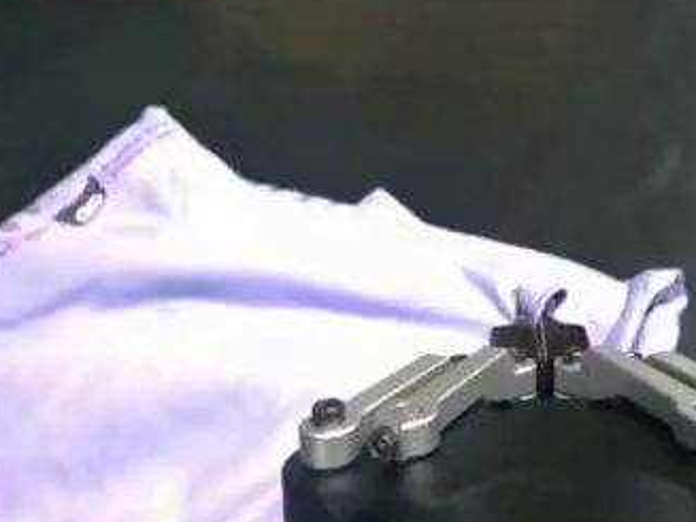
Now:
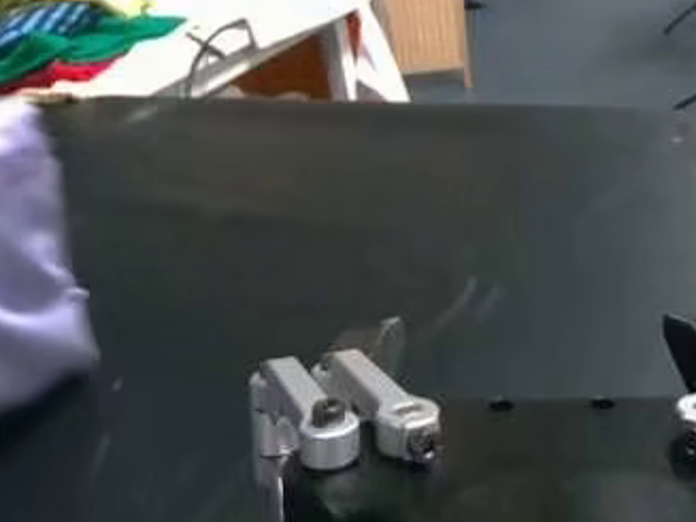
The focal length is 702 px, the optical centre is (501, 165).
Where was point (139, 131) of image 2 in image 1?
out of view
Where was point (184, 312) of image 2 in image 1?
[332, 177]
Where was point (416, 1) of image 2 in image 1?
out of view
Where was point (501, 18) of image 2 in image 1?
out of view
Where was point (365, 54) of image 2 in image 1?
out of view
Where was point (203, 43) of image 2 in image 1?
out of view
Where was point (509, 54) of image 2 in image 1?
out of view
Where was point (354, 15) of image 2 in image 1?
out of view
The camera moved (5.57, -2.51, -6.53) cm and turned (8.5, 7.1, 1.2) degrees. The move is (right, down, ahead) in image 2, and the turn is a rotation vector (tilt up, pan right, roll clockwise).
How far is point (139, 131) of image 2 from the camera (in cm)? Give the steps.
Same point in image 1: out of view, so can't triangulate
Depth ≈ 68.0 cm
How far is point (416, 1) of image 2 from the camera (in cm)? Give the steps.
Same point in image 1: out of view, so can't triangulate
Depth ≈ 268.5 cm
